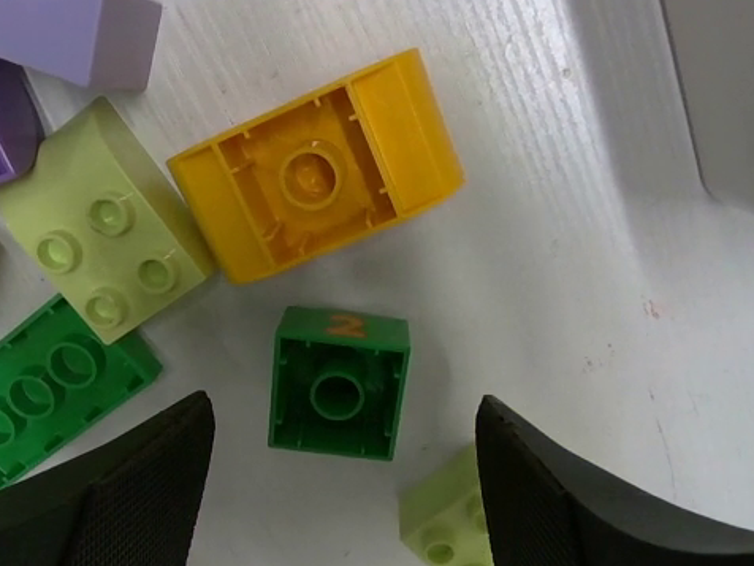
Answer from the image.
**If I poke the purple brick located at <70, 15> on its left side, will it slide toward the centre of the photo?
A. yes
B. no**
A

**If this photo were flipped upside down, would the glossy square green lego located at <94, 213> appear above the purple brick located at <70, 15>?
A. no
B. yes**
B

